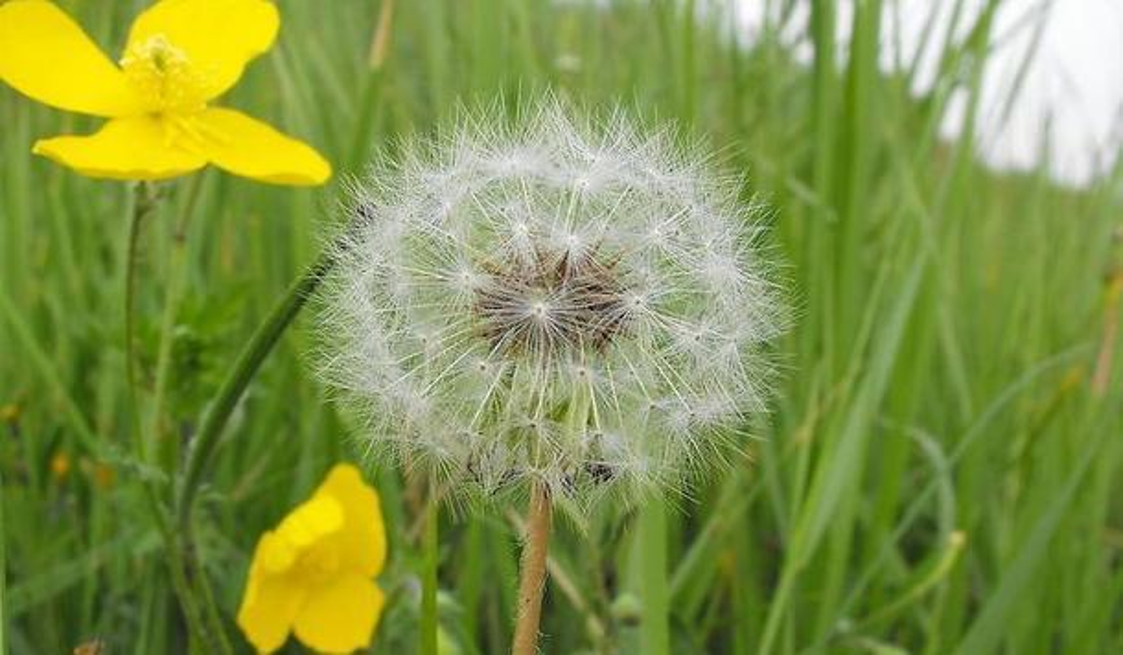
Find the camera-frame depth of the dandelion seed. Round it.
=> 22 cm
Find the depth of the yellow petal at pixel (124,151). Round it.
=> 23 cm
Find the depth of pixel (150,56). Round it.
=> 24 cm
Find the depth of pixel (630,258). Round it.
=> 23 cm
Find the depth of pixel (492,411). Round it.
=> 22 cm
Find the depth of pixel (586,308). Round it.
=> 22 cm
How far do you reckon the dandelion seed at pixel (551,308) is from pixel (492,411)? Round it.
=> 1 cm
